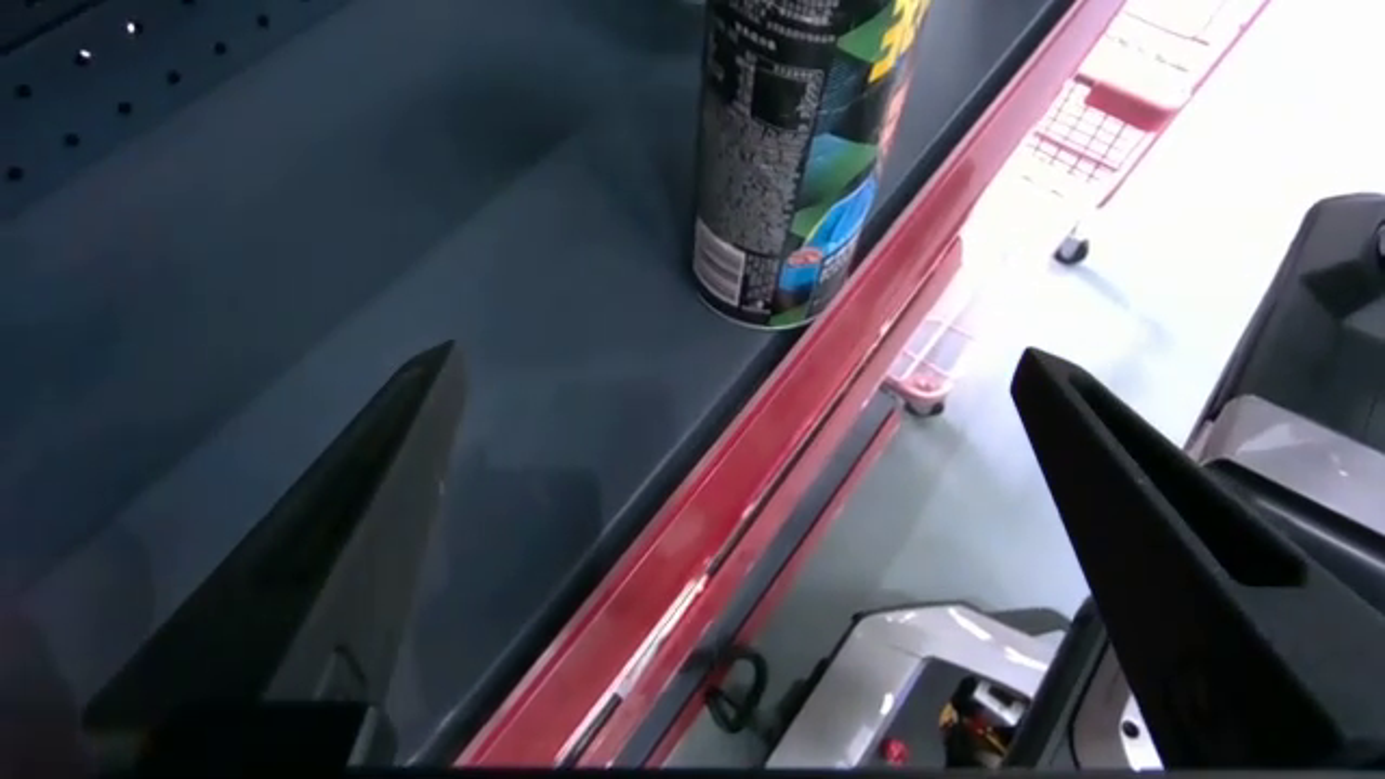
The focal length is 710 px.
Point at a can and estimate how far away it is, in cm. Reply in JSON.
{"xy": [806, 72], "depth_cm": 18.0}
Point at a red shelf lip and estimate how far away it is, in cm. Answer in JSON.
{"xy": [656, 591], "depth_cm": 25.2}
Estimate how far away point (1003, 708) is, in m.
0.987
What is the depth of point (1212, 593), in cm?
8.2
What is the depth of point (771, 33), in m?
0.174
